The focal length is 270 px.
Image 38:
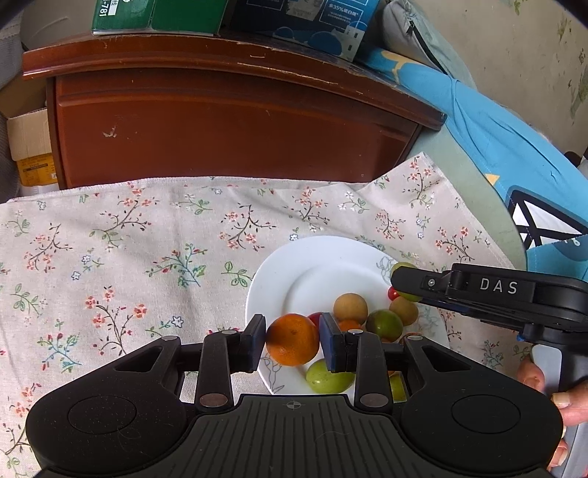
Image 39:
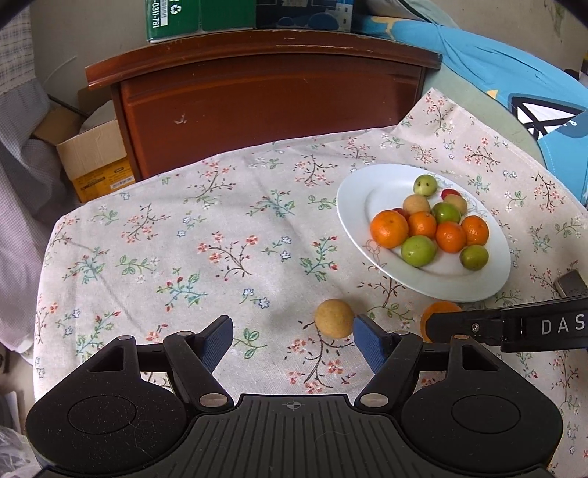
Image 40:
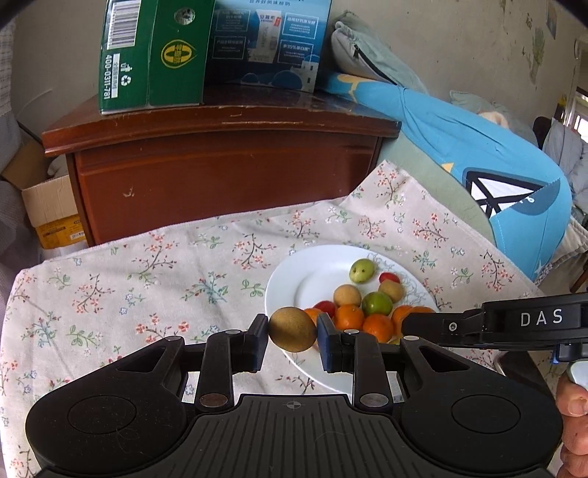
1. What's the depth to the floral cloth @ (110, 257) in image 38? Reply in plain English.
Approximately 199mm.
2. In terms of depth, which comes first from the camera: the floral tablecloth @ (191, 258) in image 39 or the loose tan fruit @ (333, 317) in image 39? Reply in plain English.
The loose tan fruit is closer to the camera.
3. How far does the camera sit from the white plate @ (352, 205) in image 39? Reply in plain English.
I'd say 266mm.
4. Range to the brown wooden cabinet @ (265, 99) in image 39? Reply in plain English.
It's about 298mm away.
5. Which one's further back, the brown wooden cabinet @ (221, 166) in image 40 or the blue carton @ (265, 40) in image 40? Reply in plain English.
It's the blue carton.
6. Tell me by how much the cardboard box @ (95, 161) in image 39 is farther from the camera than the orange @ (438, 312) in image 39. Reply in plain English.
187mm farther.
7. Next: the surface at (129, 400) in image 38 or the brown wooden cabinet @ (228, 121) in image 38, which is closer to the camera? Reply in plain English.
The surface at (129, 400) in image 38 is nearer the lens.
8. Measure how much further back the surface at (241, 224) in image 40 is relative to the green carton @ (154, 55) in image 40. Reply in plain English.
It's 177mm farther away.
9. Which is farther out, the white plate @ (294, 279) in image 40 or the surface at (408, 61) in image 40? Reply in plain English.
My answer is the surface at (408, 61) in image 40.
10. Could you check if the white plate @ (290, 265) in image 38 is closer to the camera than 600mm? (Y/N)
Y.
